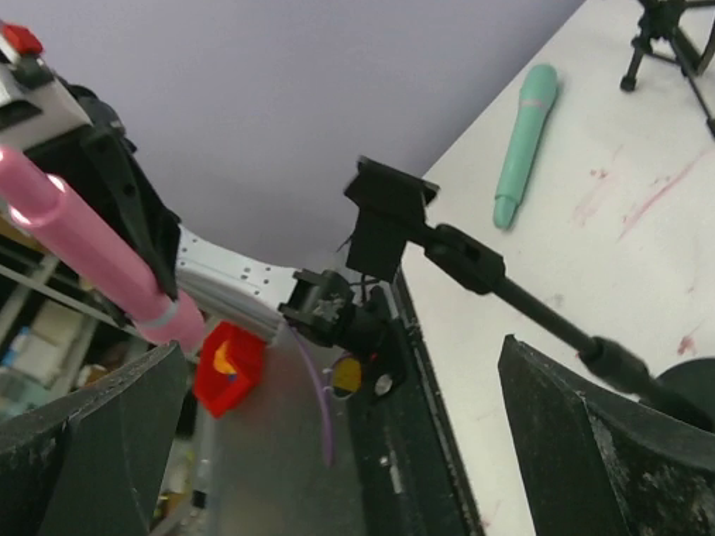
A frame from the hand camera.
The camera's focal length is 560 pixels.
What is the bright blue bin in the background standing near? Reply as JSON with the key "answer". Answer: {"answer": "The bin in the background is red, not blue; it is seen near a robot arm with white and black parts."}
The point at <93, 531> and the point at <646, 72>: which one is nearer to the camera? Answer: point at <93, 531>
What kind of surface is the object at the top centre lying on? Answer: A white tabletop with reddish smudges
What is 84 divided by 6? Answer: 14
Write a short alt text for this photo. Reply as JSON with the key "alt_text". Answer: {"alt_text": "A tilted view from a robot's wrist showing a pink cylindrical object at the left, a teal marker-like object on a white surface with reddish smudges, and black stands and mounts nearby."}
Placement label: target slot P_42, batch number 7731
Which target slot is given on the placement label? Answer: P_42
Looking at this photo, what's the depth of the point at <333, 447> in m? Digits only. Answer: 0.738
what's the real distance the teal microphone at <526, 144> to the point at <93, 531>
In m, please. Digits only. Answer: 0.676
Is the teal microphone at <526, 144> less than 2 meters away from where the picture was taken? Answer: yep
